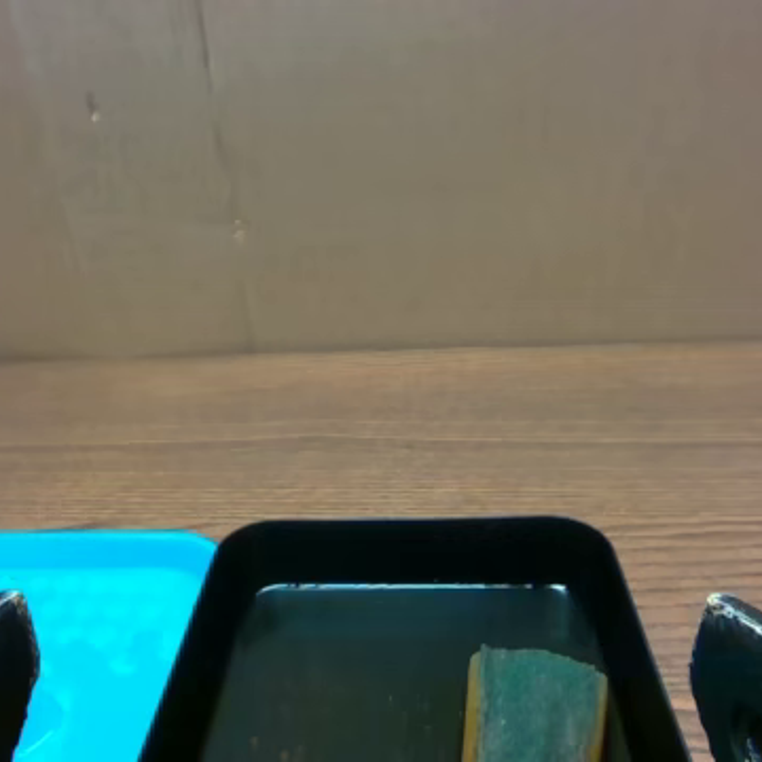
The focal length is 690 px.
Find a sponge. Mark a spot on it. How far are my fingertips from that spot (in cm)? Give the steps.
Where the fingertips would meet: pixel (358, 630), depth ≈ 9.5 cm
Sponge: pixel (538, 710), depth ≈ 25.2 cm
Ahead = object depth − fingertip depth = 25.2 − 9.5 = 15.7 cm
Right of the fingertips ≈ 6.6 cm
Down from the fingertips ≈ 8.7 cm
Total distance = √(ahead² + right² + down²) = √(15.7² + 6.6² + 8.7²) = 19.1 cm
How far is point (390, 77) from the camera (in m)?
0.531
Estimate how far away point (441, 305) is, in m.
0.618
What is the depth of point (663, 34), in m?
0.503
